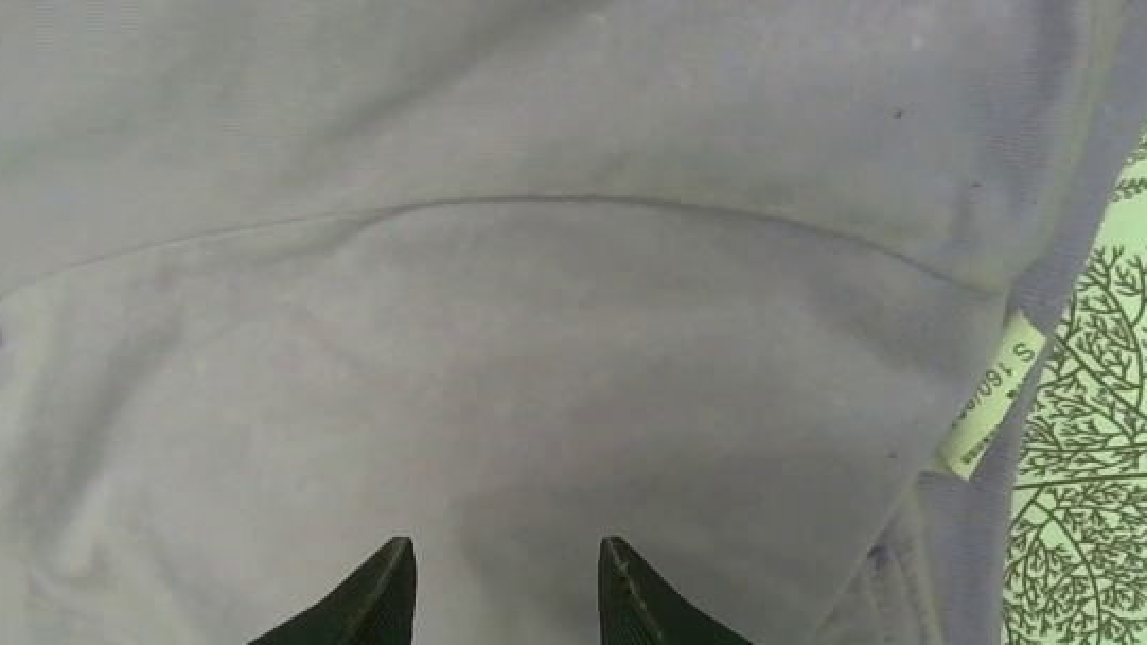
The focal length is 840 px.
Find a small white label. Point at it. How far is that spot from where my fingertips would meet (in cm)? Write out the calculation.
Where the fingertips would meet: at (503, 558), depth: about 14.9 cm
Small white label: at (982, 402), depth: about 14.4 cm
Ahead = object depth - fingertip depth = 14.4 - 14.9 = -0.5 cm
Right of the fingertips: about 8.3 cm
Down from the fingertips: about -2.8 cm
Distance = sqrt(ahead^2 + right^2 + down^2) = sqrt((-0.5)^2 + 8.3^2 + (-2.8)^2) = 8.8 cm
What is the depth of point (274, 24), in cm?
15.9
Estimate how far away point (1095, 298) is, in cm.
13.4
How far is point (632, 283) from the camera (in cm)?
15.5
